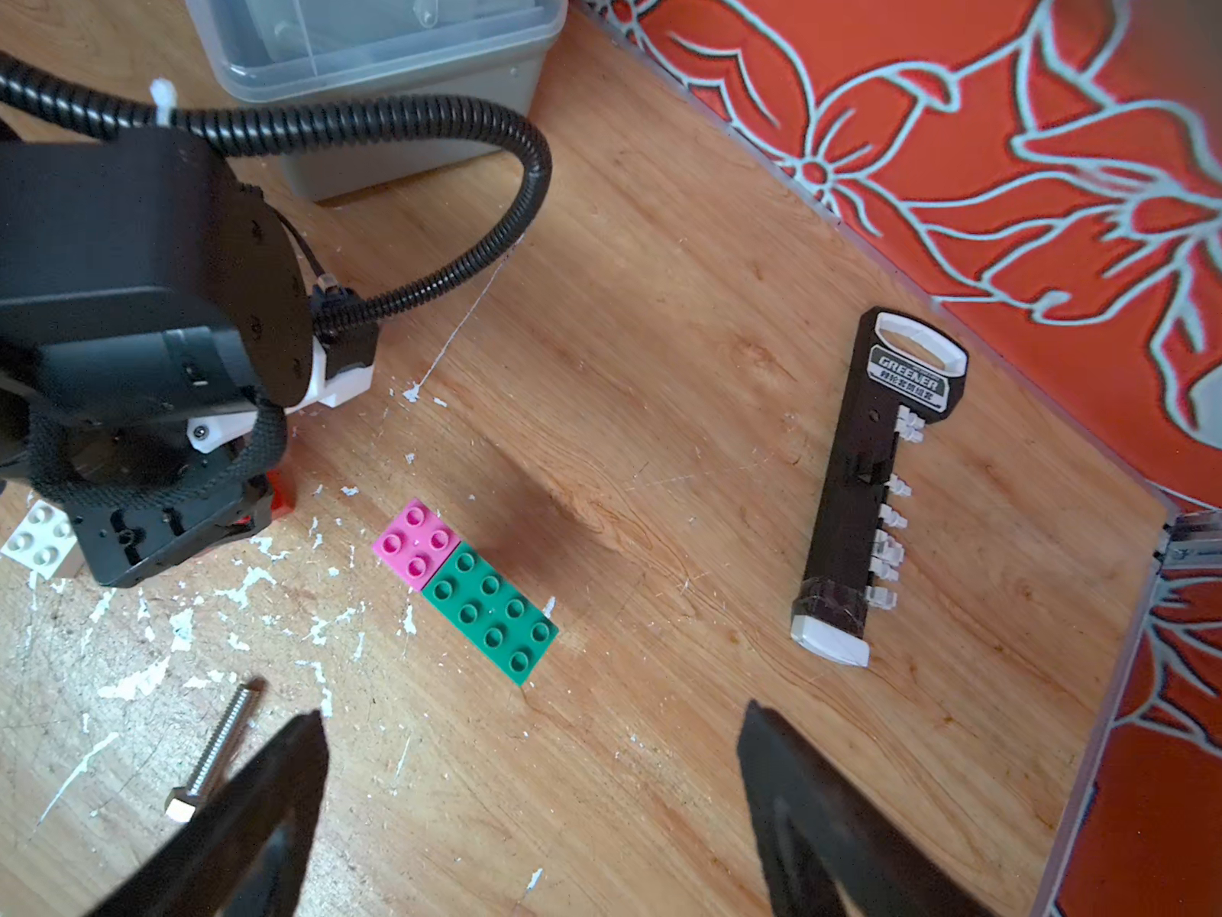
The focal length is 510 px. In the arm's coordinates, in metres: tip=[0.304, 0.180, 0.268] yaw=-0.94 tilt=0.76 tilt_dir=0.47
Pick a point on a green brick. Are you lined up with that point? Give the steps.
Green brick: at (491, 611)
Going straight down, the gripper lands at: (488, 659)
Offset right in the picture ≈ 0.000 m
Offset up in the picture ≈ 0.020 m
Picture right, in the arm's axes = (cos(yaw), sin(yaw)) = (cos(-0.94), sin(-0.94)) = (0.590, -0.808)
Picture up, in the arm's axes = (-sin(yaw), cos(yaw)) = (0.808, 0.590)
Move = offset right × picture right + offset up × picture up = 0.000 × (0.590, -0.808) + 0.020 × (0.808, 0.590) = (0.016, 0.012) m
Goal = tip + move = (0.304, 0.180) + (0.016, 0.012) = (0.320, 0.192) m
Length of the move = √(0.016² + 0.012²) = 0.02000 m
Lined up (within 0.02 m)? 0.02000 ≥ 0.02, so no
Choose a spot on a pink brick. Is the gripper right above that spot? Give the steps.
Pink brick: at (415, 544)
Going straight down, the gripper lands at: (488, 659)
Offset right in the picture ≈ -0.038 m
Offset up in the picture ≈ 0.050 m
Picture right, in the arm's axes = (cos(yaw), sin(yaw)) = (cos(-0.94), sin(-0.94)) = (0.590, -0.808)
Picture up, in the arm's axes = (-sin(yaw), cos(yaw)) = (0.808, 0.590)
Move = offset right × picture right + offset up × picture up = -0.038 × (0.590, -0.808) + 0.050 × (0.808, 0.590) = (0.018, 0.060) m
Goal = tip + move = (0.304, 0.180) + (0.018, 0.060) = (0.322, 0.240) m
Length of the move = √(0.018² + 0.060²) = 0.063 m
Lined up (within 0.02 m)? 0.063 ≥ 0.02, so no
